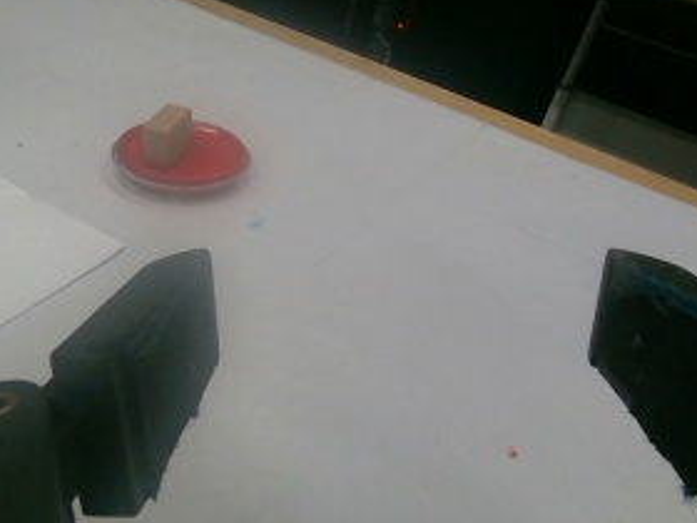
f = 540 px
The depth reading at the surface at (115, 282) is 0.254 m.
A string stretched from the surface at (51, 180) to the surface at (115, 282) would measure 0.097 m.
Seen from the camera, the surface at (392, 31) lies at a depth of 2.021 m.
